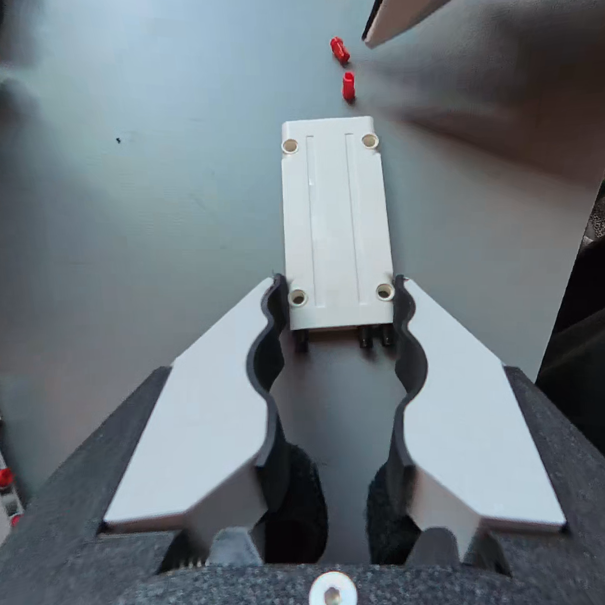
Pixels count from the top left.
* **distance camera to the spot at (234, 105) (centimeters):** 18
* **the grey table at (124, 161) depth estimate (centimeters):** 18
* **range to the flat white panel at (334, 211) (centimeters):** 16
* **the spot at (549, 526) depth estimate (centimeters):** 6
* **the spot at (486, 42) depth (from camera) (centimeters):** 18
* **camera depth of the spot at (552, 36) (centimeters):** 18
